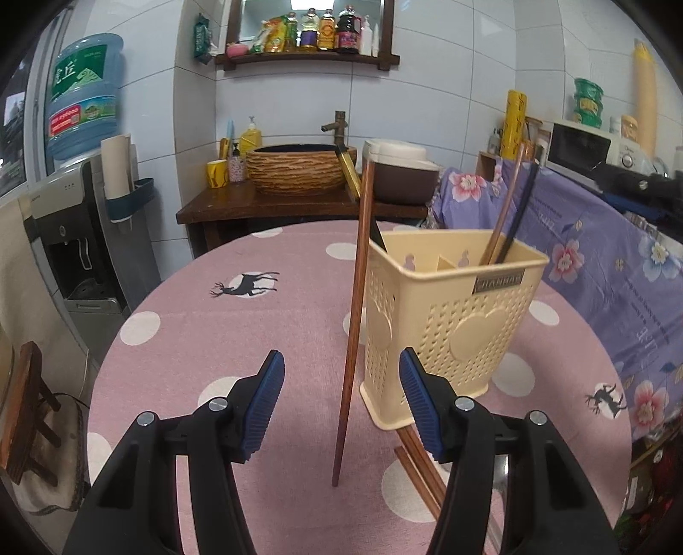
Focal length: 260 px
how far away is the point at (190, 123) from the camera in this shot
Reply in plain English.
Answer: 66.3 cm, roughly.
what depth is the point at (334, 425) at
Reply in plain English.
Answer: The point at (334, 425) sits about 21.5 cm away.
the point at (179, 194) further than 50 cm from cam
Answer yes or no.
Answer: Yes.
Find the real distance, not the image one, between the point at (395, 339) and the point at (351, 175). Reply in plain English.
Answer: Roughly 10.8 cm in a straight line.
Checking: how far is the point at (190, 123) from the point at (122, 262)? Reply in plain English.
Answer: It comes to 52.0 cm.
